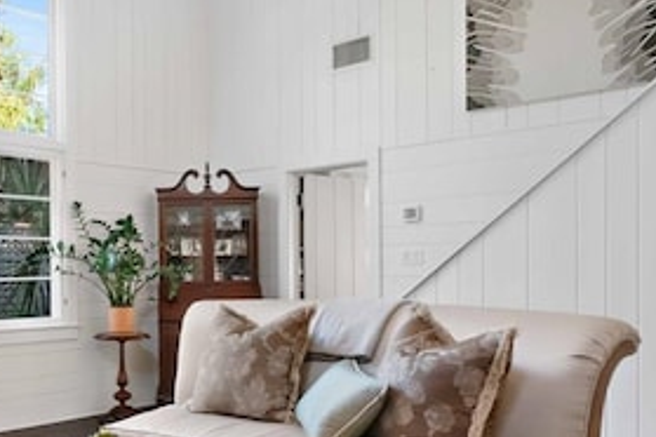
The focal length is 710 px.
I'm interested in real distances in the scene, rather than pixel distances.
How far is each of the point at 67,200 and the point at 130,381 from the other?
158 centimetres

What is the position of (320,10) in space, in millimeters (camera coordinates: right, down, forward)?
(-99, -1564, 5624)

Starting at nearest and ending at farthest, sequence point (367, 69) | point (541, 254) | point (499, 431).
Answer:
point (499, 431) → point (541, 254) → point (367, 69)

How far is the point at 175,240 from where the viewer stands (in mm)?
5705

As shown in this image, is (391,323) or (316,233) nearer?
(391,323)

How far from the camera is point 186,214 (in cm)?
572

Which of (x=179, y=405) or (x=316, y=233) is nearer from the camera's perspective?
(x=179, y=405)

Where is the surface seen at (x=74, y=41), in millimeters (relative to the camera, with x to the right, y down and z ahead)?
(-1965, -1368, 5324)

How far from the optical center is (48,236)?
5.13m

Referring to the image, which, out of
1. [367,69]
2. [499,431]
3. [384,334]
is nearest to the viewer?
[499,431]

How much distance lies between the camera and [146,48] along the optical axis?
5.87m

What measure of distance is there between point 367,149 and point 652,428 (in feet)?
8.14

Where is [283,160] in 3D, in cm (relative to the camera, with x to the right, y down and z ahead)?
(-39, -45, 580)

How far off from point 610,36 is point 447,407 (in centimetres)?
261

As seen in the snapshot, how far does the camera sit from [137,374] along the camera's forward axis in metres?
5.64

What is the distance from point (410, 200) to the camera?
16.5 feet

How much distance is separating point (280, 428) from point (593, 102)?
8.56 feet

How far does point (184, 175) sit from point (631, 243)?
11.0 feet

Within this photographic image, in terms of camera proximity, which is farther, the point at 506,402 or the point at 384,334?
the point at 384,334

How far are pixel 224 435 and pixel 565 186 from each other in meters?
2.45

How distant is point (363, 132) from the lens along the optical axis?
17.5 feet

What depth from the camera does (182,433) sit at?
290 centimetres

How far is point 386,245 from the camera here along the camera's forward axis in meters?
5.08
